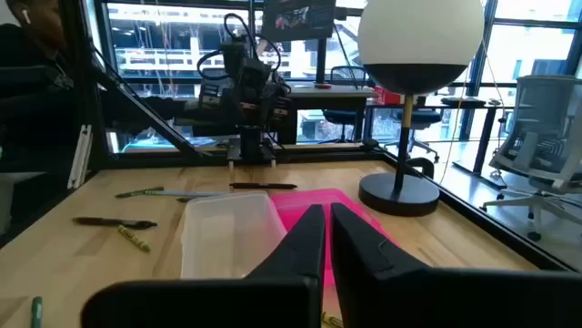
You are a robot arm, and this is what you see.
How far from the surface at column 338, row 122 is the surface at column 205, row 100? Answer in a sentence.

I'd say 265.0 cm.

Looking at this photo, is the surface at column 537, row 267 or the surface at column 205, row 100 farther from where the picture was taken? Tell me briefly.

The surface at column 205, row 100, I'd say.

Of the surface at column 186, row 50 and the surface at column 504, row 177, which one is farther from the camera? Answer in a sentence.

That would be the surface at column 186, row 50.

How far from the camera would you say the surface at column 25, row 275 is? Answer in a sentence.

The camera is 35.1 cm from the surface at column 25, row 275.

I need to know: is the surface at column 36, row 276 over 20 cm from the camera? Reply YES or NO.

YES

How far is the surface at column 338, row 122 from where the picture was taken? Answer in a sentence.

The surface at column 338, row 122 sits about 312.7 cm away.

